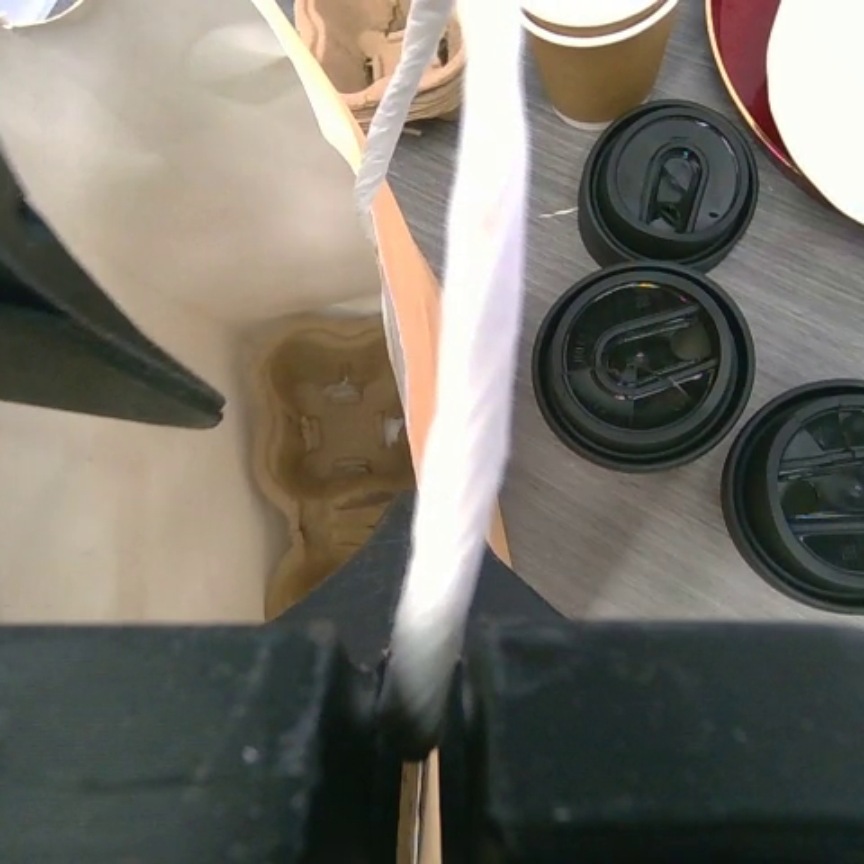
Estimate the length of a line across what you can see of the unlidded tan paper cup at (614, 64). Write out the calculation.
True span ≈ 6.3 cm
Endpoints: (538, 70), (662, 61)
Span in the image = √((662 − 538)² + (70 − 61)²) = 124 px
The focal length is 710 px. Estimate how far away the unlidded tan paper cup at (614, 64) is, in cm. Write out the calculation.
Distance from the camera = focal length × true span / span in the image = 710 × 6.3 / 124 = 36.1 cm
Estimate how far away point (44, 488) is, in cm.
21.5
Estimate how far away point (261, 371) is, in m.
0.35
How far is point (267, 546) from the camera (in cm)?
34.0
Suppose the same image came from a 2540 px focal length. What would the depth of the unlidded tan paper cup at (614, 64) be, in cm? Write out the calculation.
Distance from the camera = focal length × true span / span in the image = 2540 × 6.3 / 124 = 129.0 cm
